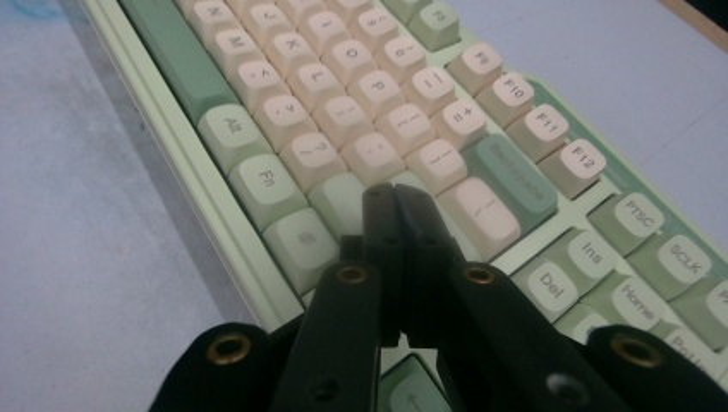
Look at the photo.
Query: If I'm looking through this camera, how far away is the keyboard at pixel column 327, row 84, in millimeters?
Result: Around 139 millimeters.
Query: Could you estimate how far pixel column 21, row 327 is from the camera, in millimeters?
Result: Around 108 millimeters.
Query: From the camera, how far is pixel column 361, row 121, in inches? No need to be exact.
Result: Around 5 inches.
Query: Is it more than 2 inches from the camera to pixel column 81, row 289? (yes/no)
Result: Yes.
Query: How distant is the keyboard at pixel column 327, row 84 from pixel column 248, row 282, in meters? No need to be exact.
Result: Around 0.08 meters.
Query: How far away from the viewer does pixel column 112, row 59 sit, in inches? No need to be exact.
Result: Around 6 inches.
